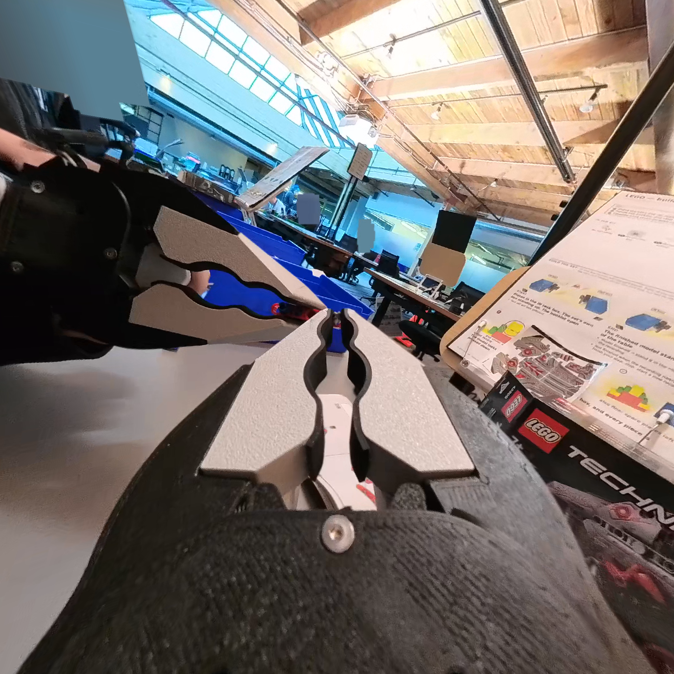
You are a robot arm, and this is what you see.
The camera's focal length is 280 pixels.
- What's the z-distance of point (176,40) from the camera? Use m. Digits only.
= 4.73
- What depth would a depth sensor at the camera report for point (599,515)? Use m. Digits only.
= 0.23
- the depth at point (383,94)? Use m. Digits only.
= 4.57
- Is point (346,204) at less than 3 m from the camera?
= no
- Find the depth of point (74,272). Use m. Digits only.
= 0.14
